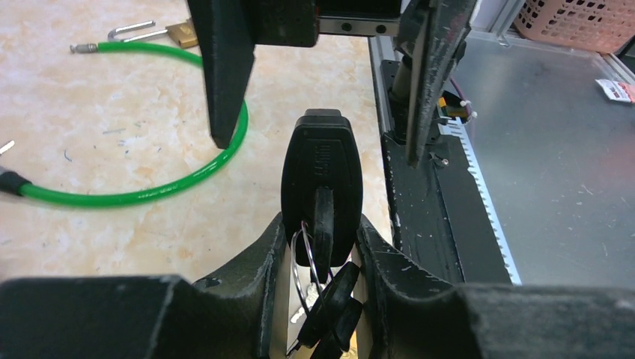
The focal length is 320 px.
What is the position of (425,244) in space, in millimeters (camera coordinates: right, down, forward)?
(112, 71, 350)

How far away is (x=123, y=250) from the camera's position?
0.296 m

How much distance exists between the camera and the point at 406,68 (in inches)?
17.68

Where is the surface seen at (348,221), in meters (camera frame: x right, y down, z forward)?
(0.010, 0.015, 0.120)

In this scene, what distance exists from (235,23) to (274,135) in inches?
10.24

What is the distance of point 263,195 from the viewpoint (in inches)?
14.16

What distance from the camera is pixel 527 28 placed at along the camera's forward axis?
2.331 feet

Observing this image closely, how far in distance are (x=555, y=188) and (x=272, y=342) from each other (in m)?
0.489

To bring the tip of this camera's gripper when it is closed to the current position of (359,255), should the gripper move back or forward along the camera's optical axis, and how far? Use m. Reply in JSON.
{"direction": "back", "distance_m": 0.044}

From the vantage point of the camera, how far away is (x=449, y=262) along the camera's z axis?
1.117 feet

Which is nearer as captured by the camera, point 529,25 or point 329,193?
point 329,193

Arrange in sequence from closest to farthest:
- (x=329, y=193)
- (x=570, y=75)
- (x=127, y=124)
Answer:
(x=329, y=193)
(x=127, y=124)
(x=570, y=75)

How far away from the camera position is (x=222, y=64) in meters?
0.150

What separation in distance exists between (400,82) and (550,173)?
0.813 ft

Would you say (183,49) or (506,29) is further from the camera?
(506,29)

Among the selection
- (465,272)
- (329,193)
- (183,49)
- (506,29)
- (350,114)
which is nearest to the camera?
(329,193)

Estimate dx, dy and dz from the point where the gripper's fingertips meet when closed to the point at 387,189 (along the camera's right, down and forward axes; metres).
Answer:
(0.080, -0.007, 0.251)

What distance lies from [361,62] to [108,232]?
1.481 ft

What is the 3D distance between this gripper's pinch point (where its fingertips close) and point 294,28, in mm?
112

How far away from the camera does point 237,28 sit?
0.162 meters

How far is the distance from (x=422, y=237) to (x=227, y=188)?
222mm

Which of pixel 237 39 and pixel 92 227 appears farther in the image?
pixel 92 227

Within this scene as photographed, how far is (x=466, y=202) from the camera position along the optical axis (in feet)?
1.290

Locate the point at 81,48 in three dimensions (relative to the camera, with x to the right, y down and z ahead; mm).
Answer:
(-345, -187, 457)

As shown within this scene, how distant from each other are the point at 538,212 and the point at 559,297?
44.6 cm

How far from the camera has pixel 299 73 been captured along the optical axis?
1.678ft

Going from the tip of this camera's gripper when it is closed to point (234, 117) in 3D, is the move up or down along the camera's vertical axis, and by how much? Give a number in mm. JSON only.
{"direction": "up", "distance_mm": 52}
